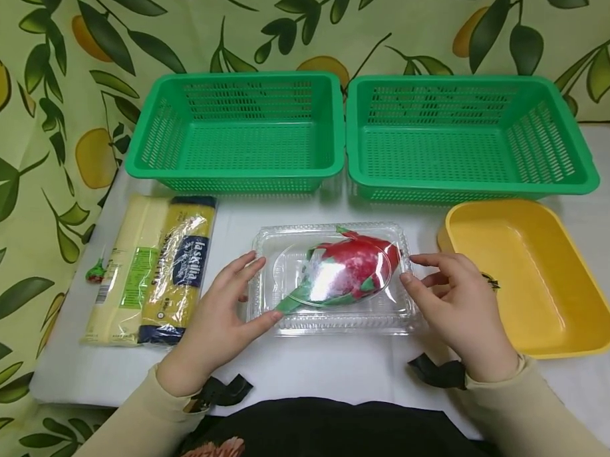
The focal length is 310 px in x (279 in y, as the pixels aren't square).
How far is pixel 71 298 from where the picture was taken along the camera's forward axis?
0.477m

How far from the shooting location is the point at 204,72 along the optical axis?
0.583m

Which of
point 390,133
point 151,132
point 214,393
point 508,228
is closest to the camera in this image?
point 214,393

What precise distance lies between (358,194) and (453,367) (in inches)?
13.11

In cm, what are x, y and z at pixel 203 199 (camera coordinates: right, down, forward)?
(-18.3, -5.8, 54.3)

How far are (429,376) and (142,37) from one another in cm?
73.2

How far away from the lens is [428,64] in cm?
56.1

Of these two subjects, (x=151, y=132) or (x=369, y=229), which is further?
(x=151, y=132)

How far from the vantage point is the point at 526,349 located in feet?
1.477

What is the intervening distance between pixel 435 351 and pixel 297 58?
58.1 cm

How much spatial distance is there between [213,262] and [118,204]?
23.5 centimetres

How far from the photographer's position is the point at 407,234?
0.542 meters

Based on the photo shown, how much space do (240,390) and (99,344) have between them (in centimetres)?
22.4

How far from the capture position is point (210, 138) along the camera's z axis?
0.637m

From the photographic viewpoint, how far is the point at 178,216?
51.4 centimetres

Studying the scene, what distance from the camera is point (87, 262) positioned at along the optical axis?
503 mm

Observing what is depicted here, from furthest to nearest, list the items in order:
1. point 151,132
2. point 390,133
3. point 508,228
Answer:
point 390,133 → point 151,132 → point 508,228

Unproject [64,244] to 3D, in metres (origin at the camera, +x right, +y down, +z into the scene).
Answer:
(-0.346, 0.026, 0.424)

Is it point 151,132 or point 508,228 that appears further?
point 151,132

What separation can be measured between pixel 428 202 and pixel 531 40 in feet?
1.035

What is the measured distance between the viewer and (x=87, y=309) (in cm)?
46.9

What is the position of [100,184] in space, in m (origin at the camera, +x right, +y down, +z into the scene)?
(-0.384, -0.091, 0.556)

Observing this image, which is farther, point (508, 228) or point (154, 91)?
point (154, 91)
